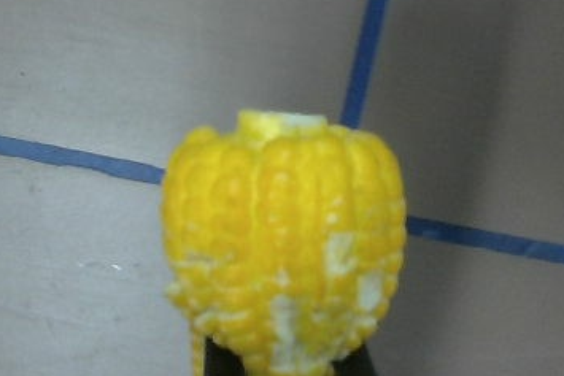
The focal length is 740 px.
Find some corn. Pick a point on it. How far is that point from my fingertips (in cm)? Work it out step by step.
Where the fingertips would meet: pixel (280, 369), depth ≈ 16.0 cm
Corn: pixel (285, 210), depth ≈ 12.6 cm
Ahead = object depth − fingertip depth = 12.6 − 16.0 = -3.4 cm
Right of the fingertips ≈ -0.2 cm
Down from the fingertips ≈ -4.0 cm
Distance = √(ahead² + right² + down²) = √((-3.4)² + (-0.2)² + (-4.0)²) = 5.3 cm
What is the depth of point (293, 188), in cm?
12.7
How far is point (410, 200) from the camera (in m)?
0.38
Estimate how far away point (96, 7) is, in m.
0.38
